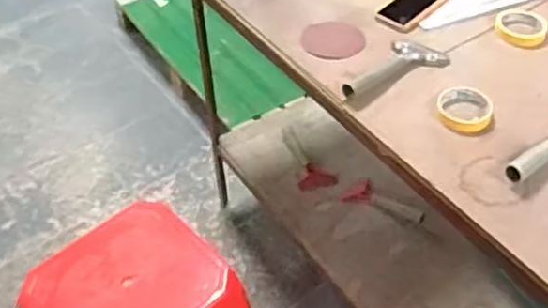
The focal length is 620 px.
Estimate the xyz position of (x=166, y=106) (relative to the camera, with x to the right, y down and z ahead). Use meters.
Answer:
(-0.386, -0.177, 2.287)

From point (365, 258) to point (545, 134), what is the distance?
0.633 metres

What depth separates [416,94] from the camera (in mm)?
1030

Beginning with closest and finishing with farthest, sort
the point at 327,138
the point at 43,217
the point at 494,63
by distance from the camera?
the point at 494,63, the point at 327,138, the point at 43,217

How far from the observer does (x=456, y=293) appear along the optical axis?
1.377m

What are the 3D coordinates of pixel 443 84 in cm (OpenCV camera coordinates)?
(29.4, -12.1, 104.2)

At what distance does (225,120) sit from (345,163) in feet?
1.773

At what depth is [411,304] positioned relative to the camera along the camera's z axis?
138.4 cm

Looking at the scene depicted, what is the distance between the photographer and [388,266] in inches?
57.04

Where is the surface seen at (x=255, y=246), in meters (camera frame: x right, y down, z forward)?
(-0.047, 0.255, 1.787)

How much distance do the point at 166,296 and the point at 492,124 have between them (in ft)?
2.069

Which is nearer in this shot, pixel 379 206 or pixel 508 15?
pixel 508 15

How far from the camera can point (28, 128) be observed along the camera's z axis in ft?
7.521

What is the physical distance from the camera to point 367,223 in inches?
59.16

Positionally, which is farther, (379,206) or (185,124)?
(185,124)

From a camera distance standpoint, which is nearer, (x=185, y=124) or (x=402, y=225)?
(x=402, y=225)

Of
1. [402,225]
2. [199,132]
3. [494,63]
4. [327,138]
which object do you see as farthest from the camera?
[199,132]

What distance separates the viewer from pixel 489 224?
829mm

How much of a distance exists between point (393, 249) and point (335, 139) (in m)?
0.355

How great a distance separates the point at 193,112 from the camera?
7.331ft

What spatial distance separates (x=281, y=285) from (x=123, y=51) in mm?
1223

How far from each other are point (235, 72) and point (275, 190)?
81.1cm

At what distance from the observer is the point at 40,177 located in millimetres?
2052
